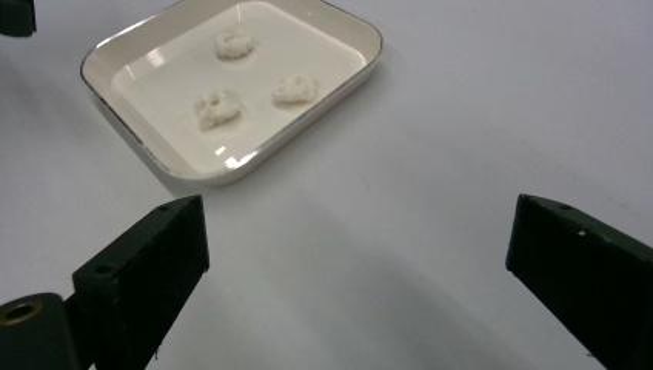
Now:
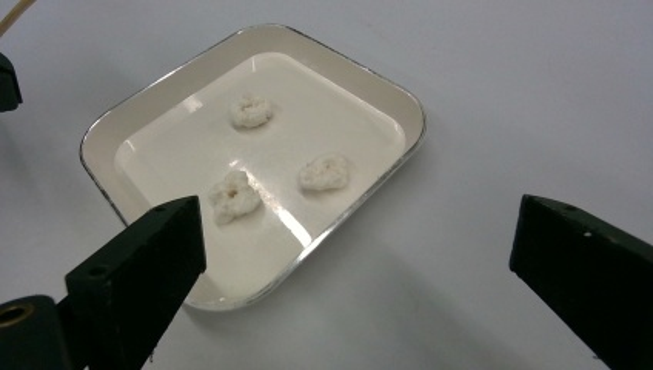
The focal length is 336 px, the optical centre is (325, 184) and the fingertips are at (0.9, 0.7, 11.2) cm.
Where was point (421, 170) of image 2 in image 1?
[379, 89]
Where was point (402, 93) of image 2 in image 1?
[363, 25]
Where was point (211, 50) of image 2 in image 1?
out of view
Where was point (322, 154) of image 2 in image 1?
[295, 76]
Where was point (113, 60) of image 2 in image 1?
[111, 7]
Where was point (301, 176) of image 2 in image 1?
[274, 90]
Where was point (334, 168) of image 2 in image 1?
[304, 84]
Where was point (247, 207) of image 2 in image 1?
[227, 112]
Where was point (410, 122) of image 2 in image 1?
[369, 48]
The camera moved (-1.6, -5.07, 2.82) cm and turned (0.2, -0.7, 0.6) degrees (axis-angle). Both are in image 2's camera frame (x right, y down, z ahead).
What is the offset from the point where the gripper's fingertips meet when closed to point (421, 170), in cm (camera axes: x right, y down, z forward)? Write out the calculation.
Same point in image 1: (379, 89)
Lens distortion: small
Without the rotation = (379, 89) rotated by (-0.2, 0.7, -0.6) degrees = (382, 89)
Disparity in y = 89 - 170 = -81 px
Pixels from centre = 89 - 184 = -95 px
Depth = (focal length * move down - pixels from centre * move ahead) / disparity = (336 * (-5.07) - (-95) * 2.82) / (-81) = (-1703.52 - (-267.9)) / (-81) = -1435.62 / (-81) = 17.7 cm
Right of the camera = (x - centre x) * depth / focal length = (421 - 325) * 17.7 / 336 = 5.1 cm
Down from the camera = (y - centre y) * depth / focal length = (170 - 184) * 17.7 / 336 = -0.7 cm
Offset = (right, down, depth) - fingertips = (5.1, -0.7, 17.7) - (0.9, 0.7, 11.2) = (4.2, -1.4, 6.5) cm
Is that point where the fingertips would close? no
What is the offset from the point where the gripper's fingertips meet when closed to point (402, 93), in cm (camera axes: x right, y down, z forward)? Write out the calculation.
Same point in image 1: (363, 25)
Lens distortion: small
Without the rotation = (363, 25) rotated by (-0.2, 0.7, -0.6) degrees = (365, 26)
Disparity in y = 26 - 93 = -67 px
Pixels from centre = 26 - 184 = -158 px
Depth = (focal length * move down - pixels from centre * move ahead) / disparity = (336 * (-5.07) - (-158) * 2.82) / (-67) = (-1703.52 - (-445.56)) / (-67) = -1257.96 / (-67) = 18.8 cm
Right of the camera = (x - centre x) * depth / focal length = (402 - 325) * 18.8 / 336 = 4.3 cm
Down from the camera = (y - centre y) * depth / focal length = (93 - 184) * 18.8 / 336 = -5.1 cm
Offset = (right, down, depth) - fingertips = (4.3, -5.1, 18.8) - (0.9, 0.7, 11.2) = (3.4, -5.8, 7.6) cm
Is that point where the fingertips would close? no
